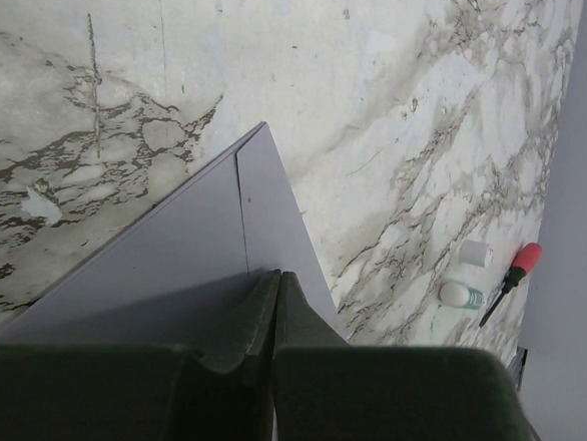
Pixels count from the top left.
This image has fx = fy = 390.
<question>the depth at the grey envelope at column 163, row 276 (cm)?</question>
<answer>11.7</answer>
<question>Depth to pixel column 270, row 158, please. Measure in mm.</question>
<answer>141</answer>
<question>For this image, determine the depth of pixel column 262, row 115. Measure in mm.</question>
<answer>135</answer>
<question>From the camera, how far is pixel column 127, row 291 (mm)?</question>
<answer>109</answer>
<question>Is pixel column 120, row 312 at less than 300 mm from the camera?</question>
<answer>yes</answer>
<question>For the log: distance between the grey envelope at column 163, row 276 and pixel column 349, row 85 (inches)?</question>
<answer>4.3</answer>
